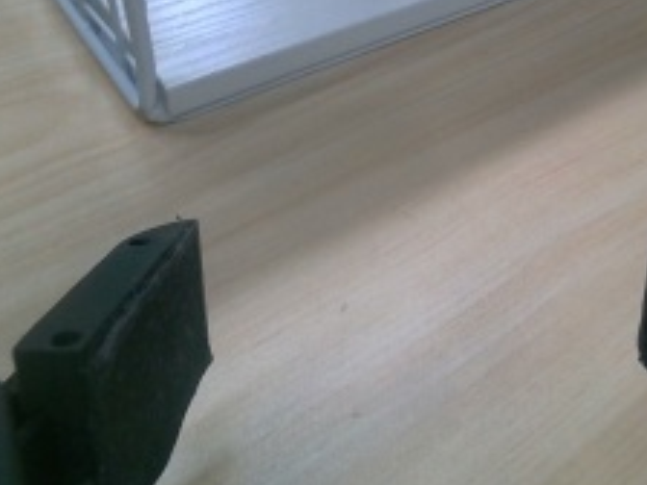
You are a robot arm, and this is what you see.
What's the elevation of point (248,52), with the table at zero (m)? 0.015 m
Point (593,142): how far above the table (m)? 0.000 m
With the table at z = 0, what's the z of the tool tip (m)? 0.032 m
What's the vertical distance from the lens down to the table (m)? 0.125 m
